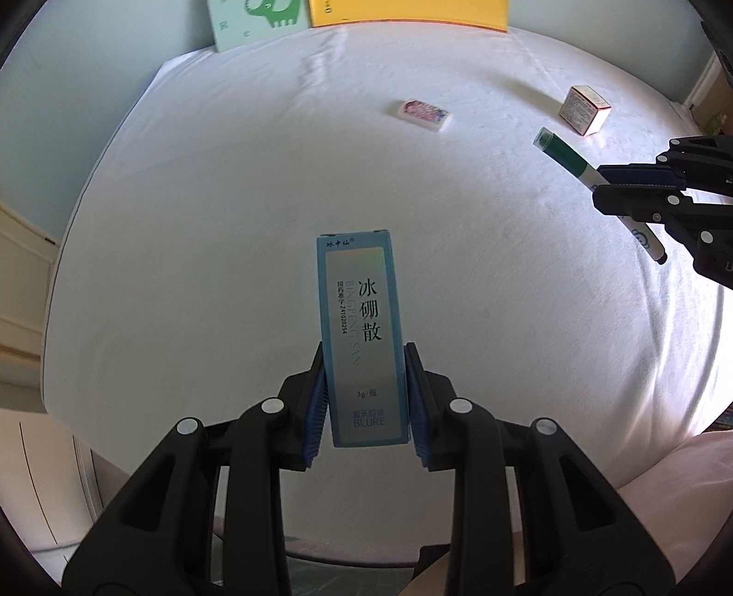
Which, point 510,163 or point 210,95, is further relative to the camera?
point 210,95

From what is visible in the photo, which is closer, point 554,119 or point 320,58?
point 554,119

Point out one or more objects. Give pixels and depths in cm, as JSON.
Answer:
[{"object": "tall blue medicine box", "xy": [358, 321], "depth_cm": 10.1}, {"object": "white bed sheet", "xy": [227, 205], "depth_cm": 20.3}, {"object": "marker", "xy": [567, 159], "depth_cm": 10.4}]

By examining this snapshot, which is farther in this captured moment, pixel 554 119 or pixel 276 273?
pixel 554 119

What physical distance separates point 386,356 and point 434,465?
1.69 inches

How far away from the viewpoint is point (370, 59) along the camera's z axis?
0.813ft

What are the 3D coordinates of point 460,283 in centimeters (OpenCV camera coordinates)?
(5.9, -0.9, 17.3)

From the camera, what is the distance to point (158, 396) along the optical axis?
6.58 inches

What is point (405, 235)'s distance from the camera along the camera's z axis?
18.4 centimetres

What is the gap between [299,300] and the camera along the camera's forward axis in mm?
178

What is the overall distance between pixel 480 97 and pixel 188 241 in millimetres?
304

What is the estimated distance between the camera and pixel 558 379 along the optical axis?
0.152m

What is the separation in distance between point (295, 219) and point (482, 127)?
0.182m

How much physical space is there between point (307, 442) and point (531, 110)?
33.2 cm

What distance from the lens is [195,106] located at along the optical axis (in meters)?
0.256

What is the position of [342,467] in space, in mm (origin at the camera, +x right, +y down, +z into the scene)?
(-15, 103, 150)

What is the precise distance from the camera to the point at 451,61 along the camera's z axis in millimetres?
240

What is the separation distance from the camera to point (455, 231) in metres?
0.182
